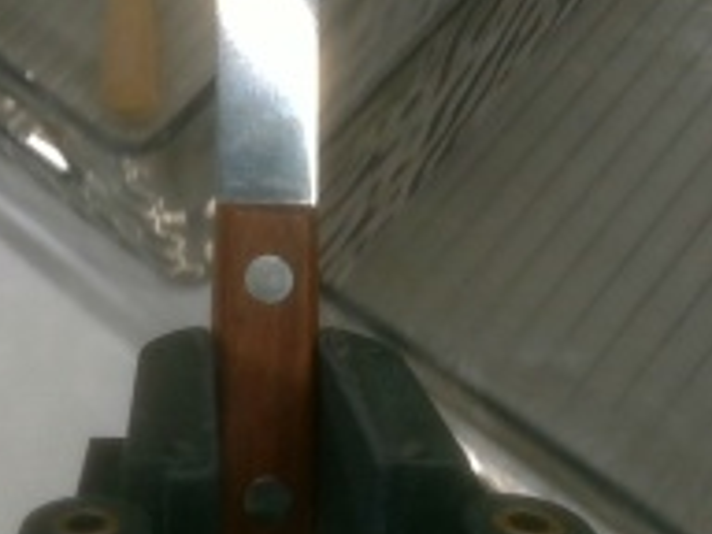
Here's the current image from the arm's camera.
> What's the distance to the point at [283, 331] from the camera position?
~8.9 cm
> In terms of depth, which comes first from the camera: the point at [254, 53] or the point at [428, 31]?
the point at [254, 53]
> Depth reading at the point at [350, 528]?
~7.9 cm
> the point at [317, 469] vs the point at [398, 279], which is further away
the point at [398, 279]
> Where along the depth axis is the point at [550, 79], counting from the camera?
~27.2 cm
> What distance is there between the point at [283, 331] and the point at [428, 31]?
~11.6 cm
